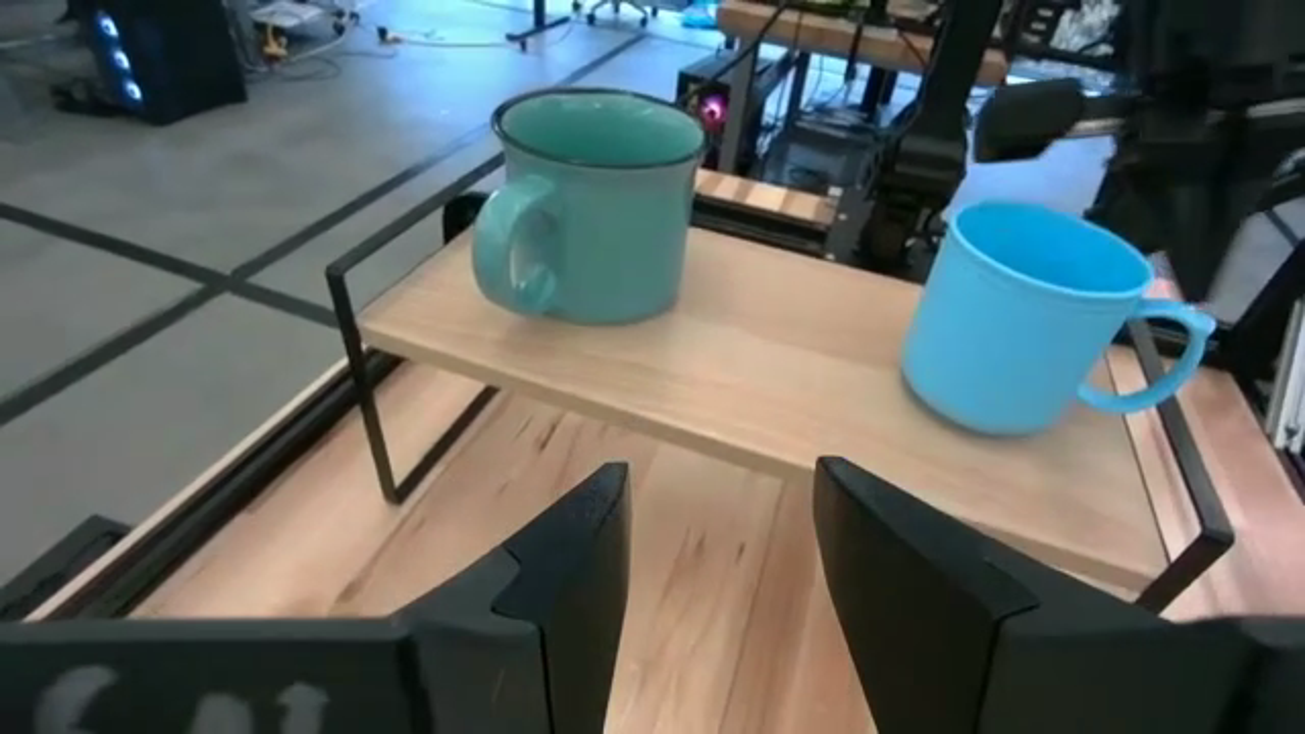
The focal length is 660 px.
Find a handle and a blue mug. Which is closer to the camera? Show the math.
Handle: pixel (514, 274), depth ≈ 32.1 cm
Blue mug: pixel (1034, 288), depth ≈ 27.3 cm
Compare the depths: 27.3 < 32.1
Closer: blue mug
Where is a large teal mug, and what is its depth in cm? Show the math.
Pixel: (582, 225)
Edge pixels: (497, 190), (688, 221)
Apparent size = √((688 - 497)² + (221 - 190)²) = 193 px
Real size ≈ 9.9 cm
Distance = focal length · real size / apparent size = 660 · 9.9 / 193 = 33.9 cm
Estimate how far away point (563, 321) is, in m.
0.37
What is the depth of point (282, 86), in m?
3.29
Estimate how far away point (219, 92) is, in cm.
296.3
